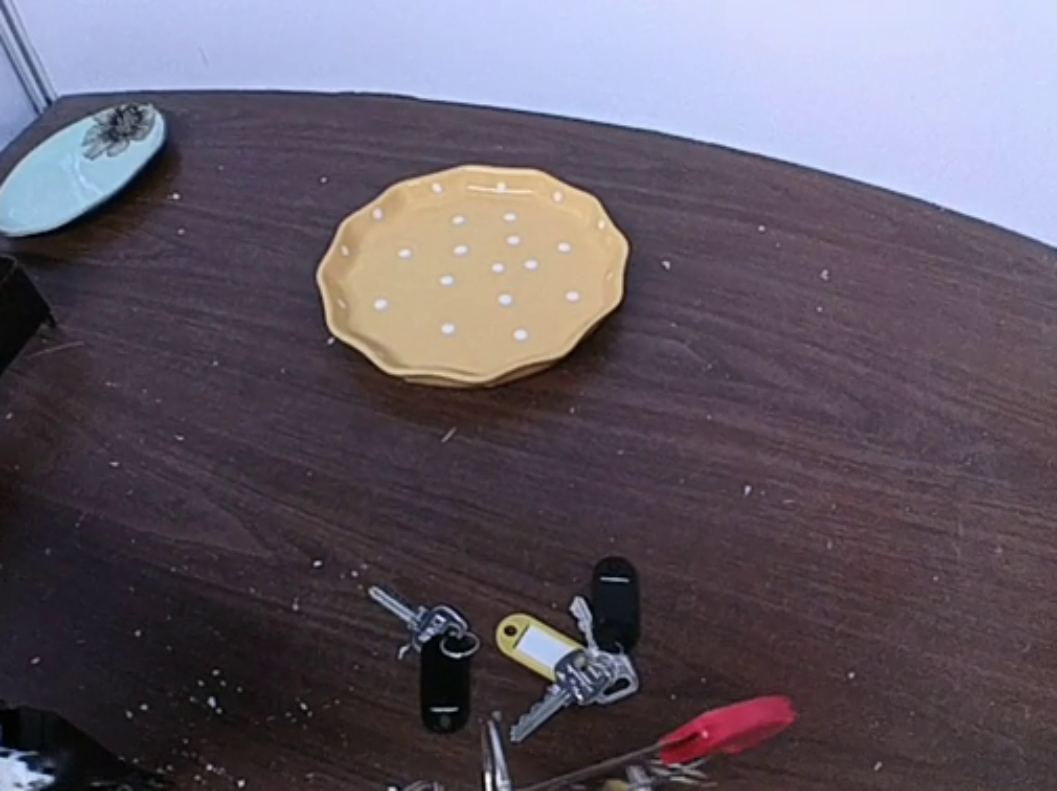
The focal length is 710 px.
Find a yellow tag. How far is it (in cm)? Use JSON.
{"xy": [526, 639], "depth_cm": 32.7}
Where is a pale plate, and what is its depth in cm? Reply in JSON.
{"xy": [471, 277], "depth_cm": 44.5}
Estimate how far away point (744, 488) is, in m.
0.36
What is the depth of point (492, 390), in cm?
40.8
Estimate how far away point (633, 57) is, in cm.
49.7
